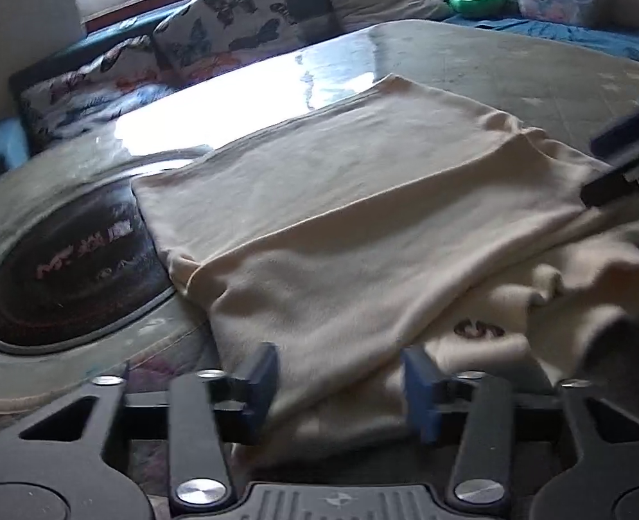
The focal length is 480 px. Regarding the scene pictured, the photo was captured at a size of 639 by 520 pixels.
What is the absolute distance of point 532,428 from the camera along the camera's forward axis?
0.087 m

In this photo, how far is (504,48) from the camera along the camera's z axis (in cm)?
54.3

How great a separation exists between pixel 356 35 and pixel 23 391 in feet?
2.305

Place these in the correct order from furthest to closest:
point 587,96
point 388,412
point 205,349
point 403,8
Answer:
point 403,8 → point 587,96 → point 205,349 → point 388,412

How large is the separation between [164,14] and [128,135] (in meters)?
1.659

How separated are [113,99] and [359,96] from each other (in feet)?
5.042

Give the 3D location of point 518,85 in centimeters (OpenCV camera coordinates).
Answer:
(20.0, -17.4, 43.0)

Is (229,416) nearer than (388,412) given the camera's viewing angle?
Yes

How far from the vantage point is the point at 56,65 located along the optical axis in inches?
65.60

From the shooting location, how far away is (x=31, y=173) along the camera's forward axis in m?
0.524

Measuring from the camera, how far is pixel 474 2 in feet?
6.276

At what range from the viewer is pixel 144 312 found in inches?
10.45

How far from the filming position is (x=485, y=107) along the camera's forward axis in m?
0.363

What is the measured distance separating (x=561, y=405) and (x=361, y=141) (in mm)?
310

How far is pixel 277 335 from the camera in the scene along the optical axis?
20.4cm

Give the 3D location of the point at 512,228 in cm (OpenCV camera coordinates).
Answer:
(9.7, -1.5, 22.7)

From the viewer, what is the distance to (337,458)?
168mm

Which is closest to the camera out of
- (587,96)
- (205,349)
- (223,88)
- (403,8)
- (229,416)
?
(229,416)

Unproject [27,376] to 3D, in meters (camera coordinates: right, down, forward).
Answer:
(-0.170, 0.069, 0.235)

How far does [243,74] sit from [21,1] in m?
1.697

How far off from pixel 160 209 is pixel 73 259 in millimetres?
79

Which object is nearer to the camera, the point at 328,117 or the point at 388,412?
the point at 388,412
